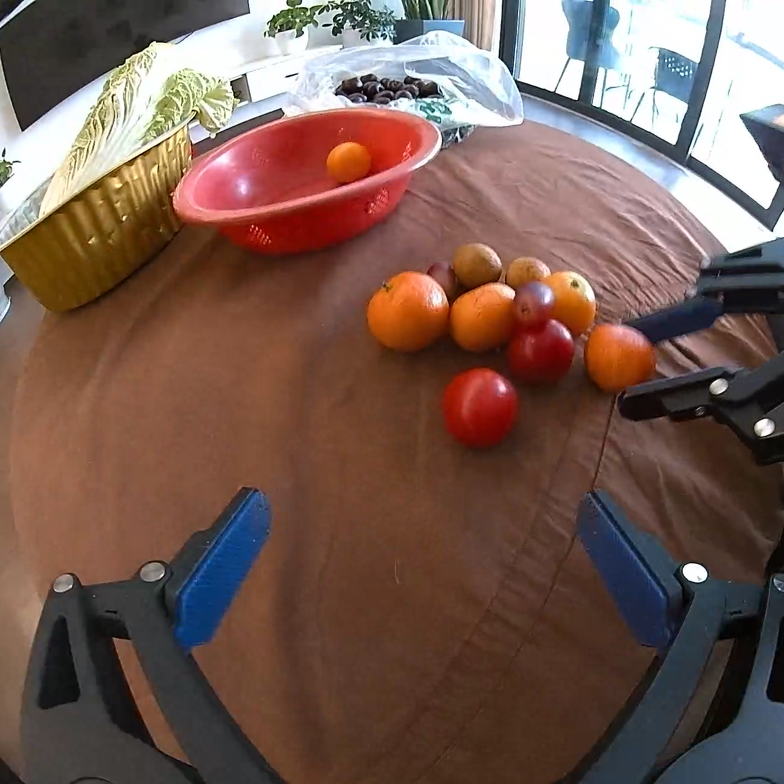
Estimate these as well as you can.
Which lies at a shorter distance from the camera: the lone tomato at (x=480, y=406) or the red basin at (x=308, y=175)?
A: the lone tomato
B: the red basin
A

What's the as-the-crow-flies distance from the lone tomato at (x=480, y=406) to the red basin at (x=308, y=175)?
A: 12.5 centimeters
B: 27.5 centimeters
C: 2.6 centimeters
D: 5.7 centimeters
B

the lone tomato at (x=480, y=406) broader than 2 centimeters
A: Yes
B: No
A

